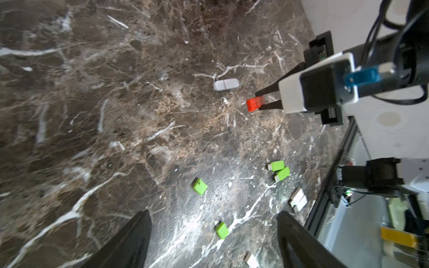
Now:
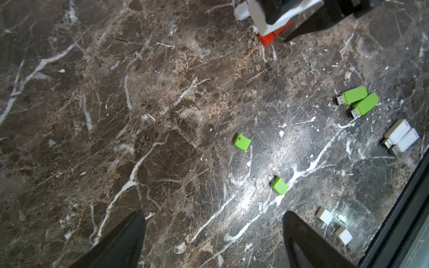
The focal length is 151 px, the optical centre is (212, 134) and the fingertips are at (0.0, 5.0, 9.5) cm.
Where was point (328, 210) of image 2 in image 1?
[253, 255]
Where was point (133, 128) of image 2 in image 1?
[97, 153]
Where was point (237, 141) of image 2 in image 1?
[196, 185]
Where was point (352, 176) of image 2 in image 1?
[271, 227]
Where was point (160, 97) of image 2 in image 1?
[136, 128]
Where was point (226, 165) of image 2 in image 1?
[182, 206]
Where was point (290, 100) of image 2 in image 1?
[239, 159]
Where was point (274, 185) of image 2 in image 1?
[218, 229]
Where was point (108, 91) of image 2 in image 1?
[81, 107]
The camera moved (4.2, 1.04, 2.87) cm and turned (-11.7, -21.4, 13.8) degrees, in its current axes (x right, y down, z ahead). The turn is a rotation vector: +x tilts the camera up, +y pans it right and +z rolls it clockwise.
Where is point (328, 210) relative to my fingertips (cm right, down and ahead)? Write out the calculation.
Match in image 1: (253, 255)
Lens distortion: small, but non-square pixels can throw off triangulation
Estimated depth ≈ 22.8 cm
Right of the camera ≈ 17.6 cm
Down from the camera ≈ 10.9 cm
From the fingertips = (right, down, depth) − fingertips = (17.6, 10.9, 22.8) − (0.0, 5.0, 9.5) = (17.6, 5.9, 13.3) cm
Between the fingers? no
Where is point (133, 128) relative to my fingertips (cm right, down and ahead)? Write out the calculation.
Match in image 1: (97, 153)
Lens distortion: small
With the camera's turn undone = (97, 153) rotated by (11.7, 21.4, -13.8) degrees = (173, 137)
Disparity in x = 173 − 133 = 40 px
Pixels from centre = 173 − 212 = -39 px
Depth = (focal length × move right − pixels from centre × move ahead) / disparity = (151 × 4.2 − (-39) × 2.87) / 40 = (634.2 − (-111.93)) / 40 = 746.13 / 40 = 18.7 cm
Right of the camera = (x − centre x) × depth / focal length = (133 − 212) × 18.7 / 151 = -9.8 cm
Down from the camera = (y − centre y) × depth / focal length = (128 − 134) × 18.7 / 151 = -0.7 cm
From the fingertips = (right, down, depth) − fingertips = (-9.8, -0.7, 18.7) − (0.0, 5.0, 9.5) = (-9.8, -5.7, 9.2) cm
Between the fingers? no
